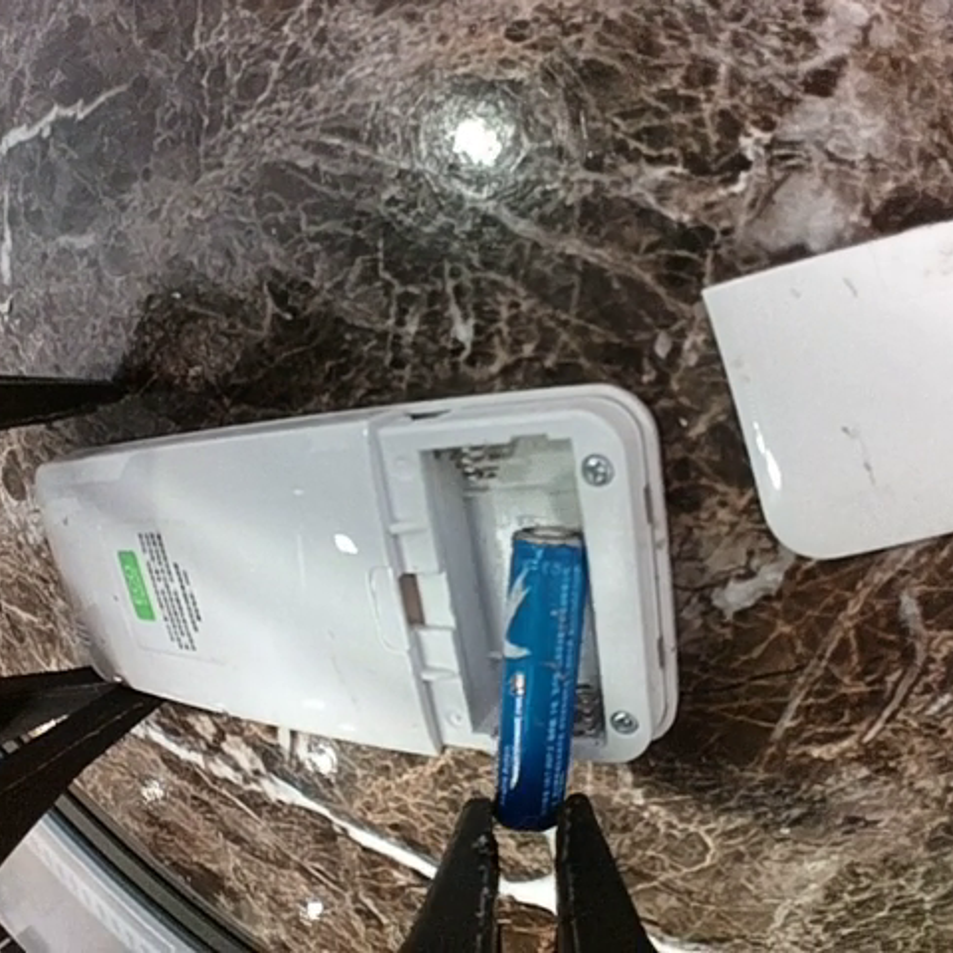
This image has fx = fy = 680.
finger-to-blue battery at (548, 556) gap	1.7 inches
